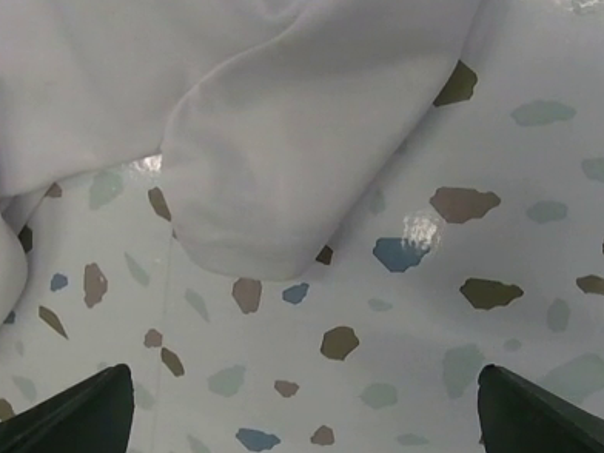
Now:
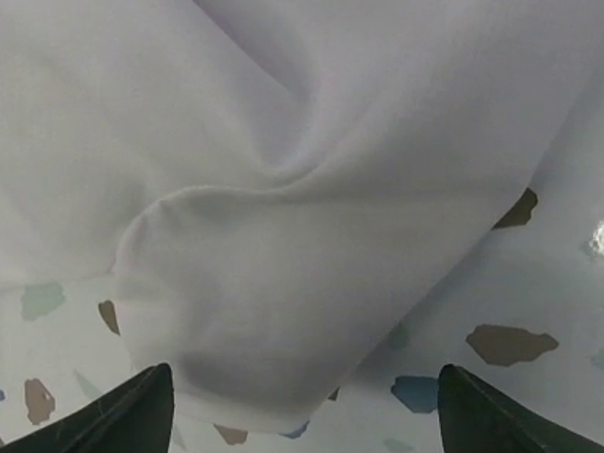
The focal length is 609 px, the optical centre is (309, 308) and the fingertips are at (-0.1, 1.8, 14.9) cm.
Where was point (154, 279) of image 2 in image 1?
[193, 148]
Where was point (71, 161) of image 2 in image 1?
[138, 47]
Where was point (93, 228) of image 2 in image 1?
[149, 108]
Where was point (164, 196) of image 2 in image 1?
[202, 78]
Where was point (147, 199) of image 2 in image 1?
[190, 81]
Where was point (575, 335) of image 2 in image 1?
[512, 191]
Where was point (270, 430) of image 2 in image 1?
[277, 296]
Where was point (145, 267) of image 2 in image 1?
[186, 138]
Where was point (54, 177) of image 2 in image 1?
[125, 63]
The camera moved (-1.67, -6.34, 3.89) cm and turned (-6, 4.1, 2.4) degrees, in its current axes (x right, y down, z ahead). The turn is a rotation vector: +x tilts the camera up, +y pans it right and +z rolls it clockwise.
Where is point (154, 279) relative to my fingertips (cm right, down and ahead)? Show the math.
In image 1: (193, 148)
Lens distortion: small
Corrected for the turn = (193, 148) rotated by (6, -4.1, -2.4) degrees = (134, 80)
Shift in y = 80 - 279 = -199 px
Pixels from centre = 80 - 308 = -228 px
Depth = (focal length × move down - pixels from centre × move ahead) / shift = (609 × (-6.34) - (-228) × 3.89) / (-199) = (-3861.06 - (-886.92)) / (-199) = -2974.14 / (-199) = 14.9 cm
Right of the camera = (x - centre x) × depth / focal length = (154 - 309) × 14.9 / 609 = -3.8 cm
Down from the camera = (y - centre y) × depth / focal length = (279 - 308) × 14.9 / 609 = -0.7 cm
Offset = (right, down, depth) - fingertips = (-3.8, -0.7, 14.9) - (-0.1, 1.8, 14.9) = (-3.7, -2.5, 0.0) cm
Between the fingers? no
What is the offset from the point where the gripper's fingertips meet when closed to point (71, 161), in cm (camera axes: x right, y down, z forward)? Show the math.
In image 1: (138, 47)
Lens distortion: small
Corrected for the turn = (138, 47) rotated by (6, -4.1, -2.4) degrees = (66, -31)
Shift in y = -31 - 161 = -192 px
Pixels from centre = -31 - 308 = -339 px
Depth = (focal length × move down - pixels from centre × move ahead) / shift = (609 × (-6.34) - (-339) × 3.89) / (-192) = (-3861.06 - (-1318.71)) / (-192) = -2542.35 / (-192) = 13.2 cm
Right of the camera = (x - centre x) × depth / focal length = (71 - 309) × 13.2 / 609 = -5.2 cm
Down from the camera = (y - centre y) × depth / focal length = (161 - 308) × 13.2 / 609 = -3.2 cm
Offset = (right, down, depth) - fingertips = (-5.2, -3.2, 13.2) - (-0.1, 1.8, 14.9) = (-5.1, -5.0, -1.7) cm
Between the fingers? no
